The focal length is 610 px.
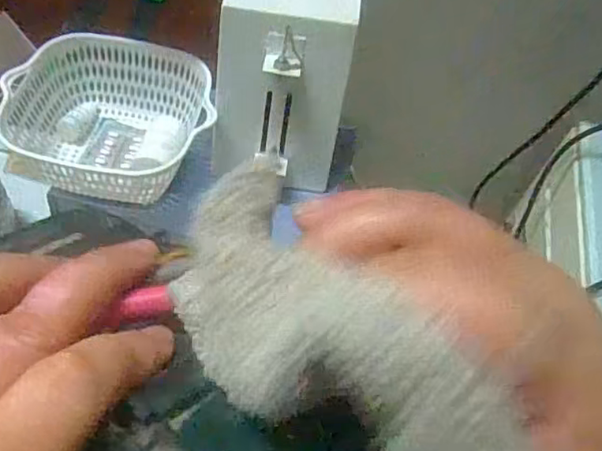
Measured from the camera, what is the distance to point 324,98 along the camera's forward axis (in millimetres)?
528

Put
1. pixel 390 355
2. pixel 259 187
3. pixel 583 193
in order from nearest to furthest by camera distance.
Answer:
pixel 390 355, pixel 259 187, pixel 583 193

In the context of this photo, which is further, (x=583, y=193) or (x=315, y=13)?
(x=583, y=193)

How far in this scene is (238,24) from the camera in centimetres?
49.9

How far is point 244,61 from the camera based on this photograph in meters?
0.516

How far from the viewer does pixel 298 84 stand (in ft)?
1.724

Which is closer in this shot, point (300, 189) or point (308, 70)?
point (308, 70)

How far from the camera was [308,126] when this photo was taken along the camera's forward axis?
54.3 centimetres

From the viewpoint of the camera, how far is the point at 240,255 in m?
0.145

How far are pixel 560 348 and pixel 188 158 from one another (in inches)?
19.01

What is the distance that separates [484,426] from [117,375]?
0.086 m

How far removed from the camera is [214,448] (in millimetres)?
154

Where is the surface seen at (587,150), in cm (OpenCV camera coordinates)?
(25.5, -6.7, 56.3)

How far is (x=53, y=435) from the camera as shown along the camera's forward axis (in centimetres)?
13.9

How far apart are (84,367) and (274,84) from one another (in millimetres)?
416

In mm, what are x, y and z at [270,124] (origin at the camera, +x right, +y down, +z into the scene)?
(-28, -91, 547)

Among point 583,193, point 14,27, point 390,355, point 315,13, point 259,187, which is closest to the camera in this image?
point 390,355

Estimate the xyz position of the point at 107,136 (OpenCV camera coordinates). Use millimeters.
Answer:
(-188, -87, 585)

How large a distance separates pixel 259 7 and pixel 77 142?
0.736ft

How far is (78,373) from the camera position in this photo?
142 millimetres

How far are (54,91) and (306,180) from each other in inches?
10.16

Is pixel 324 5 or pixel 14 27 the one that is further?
pixel 14 27
